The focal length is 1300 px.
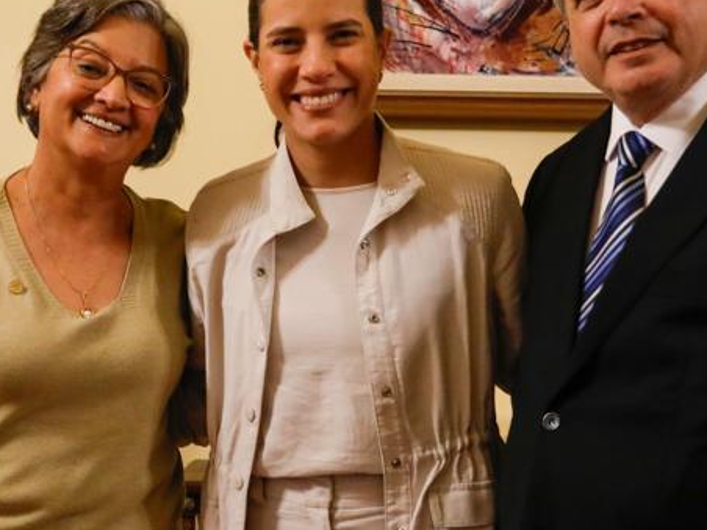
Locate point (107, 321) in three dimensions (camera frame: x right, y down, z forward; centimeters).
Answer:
(-31, 7, 164)

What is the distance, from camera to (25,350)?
1576 millimetres

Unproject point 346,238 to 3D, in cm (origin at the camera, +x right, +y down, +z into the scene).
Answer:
(-1, -3, 168)

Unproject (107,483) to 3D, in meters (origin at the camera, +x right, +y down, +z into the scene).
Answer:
(-0.31, 0.28, 1.61)

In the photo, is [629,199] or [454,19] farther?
[454,19]

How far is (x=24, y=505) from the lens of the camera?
5.19 ft

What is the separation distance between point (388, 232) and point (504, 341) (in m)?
0.22

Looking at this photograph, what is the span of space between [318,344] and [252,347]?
0.08 m

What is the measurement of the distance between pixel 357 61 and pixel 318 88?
0.06 meters

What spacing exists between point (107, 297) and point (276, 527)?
37 centimetres

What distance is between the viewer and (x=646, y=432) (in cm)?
145

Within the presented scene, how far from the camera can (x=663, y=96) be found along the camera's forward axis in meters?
1.56

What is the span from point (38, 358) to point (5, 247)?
16 centimetres

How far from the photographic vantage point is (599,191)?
165 centimetres

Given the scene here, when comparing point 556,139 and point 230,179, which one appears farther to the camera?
point 556,139

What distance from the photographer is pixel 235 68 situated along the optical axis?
2767 mm

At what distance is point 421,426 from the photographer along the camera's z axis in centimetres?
163

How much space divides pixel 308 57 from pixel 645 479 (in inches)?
25.4

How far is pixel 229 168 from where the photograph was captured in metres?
2.80

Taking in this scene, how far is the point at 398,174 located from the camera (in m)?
1.69

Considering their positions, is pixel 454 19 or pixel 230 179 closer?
pixel 230 179
